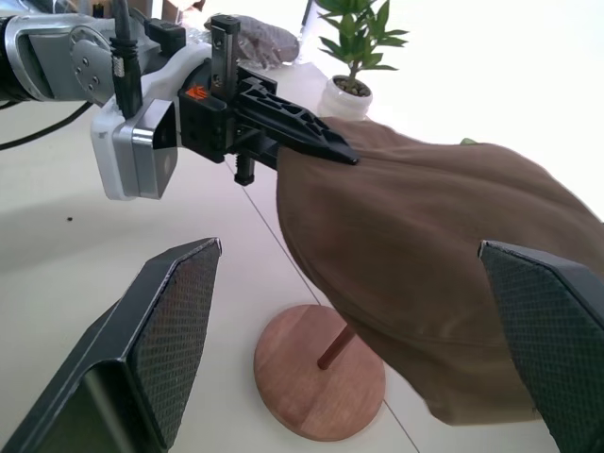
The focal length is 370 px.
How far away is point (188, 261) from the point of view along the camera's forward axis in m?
0.079

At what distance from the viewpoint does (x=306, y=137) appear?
20.8 centimetres

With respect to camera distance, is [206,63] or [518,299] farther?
[206,63]

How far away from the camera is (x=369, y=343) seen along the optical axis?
0.177 m

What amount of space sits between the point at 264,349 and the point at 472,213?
0.842ft

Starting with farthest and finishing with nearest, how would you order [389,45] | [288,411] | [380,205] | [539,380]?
[389,45], [288,411], [380,205], [539,380]

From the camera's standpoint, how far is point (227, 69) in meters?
0.195

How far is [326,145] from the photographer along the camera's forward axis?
20.5 cm

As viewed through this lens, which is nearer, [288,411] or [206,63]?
[206,63]

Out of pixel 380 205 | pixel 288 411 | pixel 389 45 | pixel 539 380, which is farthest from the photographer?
pixel 389 45

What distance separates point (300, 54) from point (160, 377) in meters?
0.917

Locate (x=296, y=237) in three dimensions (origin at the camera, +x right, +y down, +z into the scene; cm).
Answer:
(-0.1, 0.6, 19.8)

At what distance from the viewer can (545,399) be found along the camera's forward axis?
74 millimetres

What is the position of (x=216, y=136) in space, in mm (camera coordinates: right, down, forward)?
(-45, -50, 205)

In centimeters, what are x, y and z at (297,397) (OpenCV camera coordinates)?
(-0.1, 16.0, 34.6)

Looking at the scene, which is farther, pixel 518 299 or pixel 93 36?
pixel 93 36

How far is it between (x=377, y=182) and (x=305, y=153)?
0.044m

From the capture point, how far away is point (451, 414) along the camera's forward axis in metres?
0.159

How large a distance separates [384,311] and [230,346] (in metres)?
0.243

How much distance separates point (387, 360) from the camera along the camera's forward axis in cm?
17.2

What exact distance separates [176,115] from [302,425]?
27.8 cm

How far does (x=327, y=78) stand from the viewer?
0.868m
